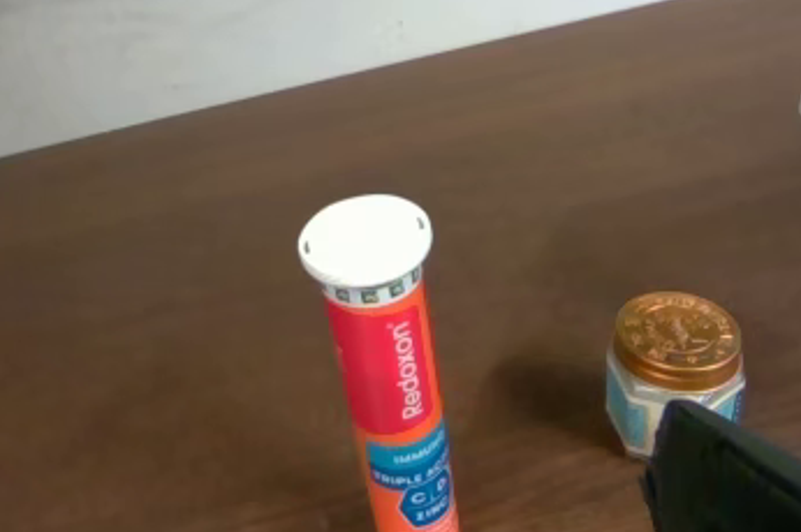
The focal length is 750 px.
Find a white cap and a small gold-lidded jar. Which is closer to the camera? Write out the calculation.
White cap: pixel (366, 237), depth: about 18.3 cm
Small gold-lidded jar: pixel (674, 359), depth: about 24.0 cm
Comparison: 18.3 < 24.0
Closer: white cap
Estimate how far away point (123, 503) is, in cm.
30.1
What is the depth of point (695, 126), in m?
0.46
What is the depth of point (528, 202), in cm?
42.2
